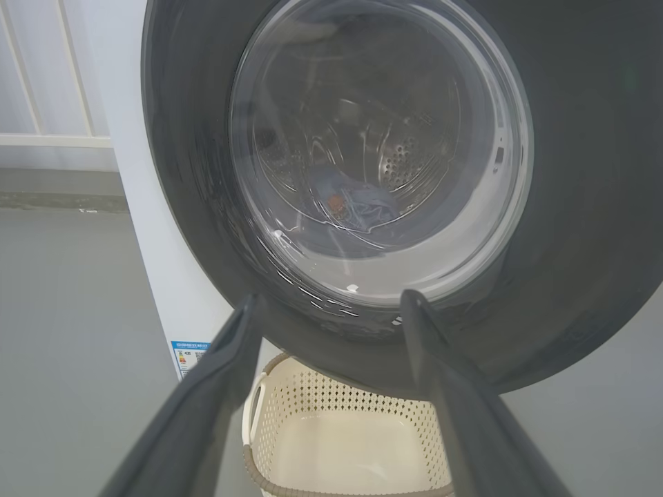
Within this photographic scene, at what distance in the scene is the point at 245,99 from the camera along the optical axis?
1.212 ft

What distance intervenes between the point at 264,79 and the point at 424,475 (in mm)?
579

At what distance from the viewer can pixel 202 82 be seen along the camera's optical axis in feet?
1.129

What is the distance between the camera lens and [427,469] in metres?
0.500

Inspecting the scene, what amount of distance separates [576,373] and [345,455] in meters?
0.513

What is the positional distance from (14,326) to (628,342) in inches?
54.90

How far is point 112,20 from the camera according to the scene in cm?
32.2

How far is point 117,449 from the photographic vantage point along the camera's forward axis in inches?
20.45

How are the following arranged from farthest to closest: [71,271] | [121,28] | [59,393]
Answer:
[71,271] > [59,393] > [121,28]

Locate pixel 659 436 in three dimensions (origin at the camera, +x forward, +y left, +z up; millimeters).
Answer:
(554, -581, -335)

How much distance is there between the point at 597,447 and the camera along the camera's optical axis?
0.539 meters

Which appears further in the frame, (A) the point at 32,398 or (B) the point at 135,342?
(B) the point at 135,342

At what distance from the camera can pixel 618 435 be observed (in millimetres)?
557

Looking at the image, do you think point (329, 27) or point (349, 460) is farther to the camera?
point (349, 460)

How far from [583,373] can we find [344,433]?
0.519 meters

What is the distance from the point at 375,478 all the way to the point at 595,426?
0.410 meters

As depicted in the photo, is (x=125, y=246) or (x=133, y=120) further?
(x=125, y=246)

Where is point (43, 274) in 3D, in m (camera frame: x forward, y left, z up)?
(0.881, 0.752, -0.068)

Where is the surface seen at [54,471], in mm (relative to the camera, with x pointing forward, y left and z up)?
(484, 403, -326)

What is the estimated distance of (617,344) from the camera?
0.754 m

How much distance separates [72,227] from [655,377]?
62.70 inches

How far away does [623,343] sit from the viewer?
2.487ft

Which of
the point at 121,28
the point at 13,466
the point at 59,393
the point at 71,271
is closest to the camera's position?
the point at 121,28
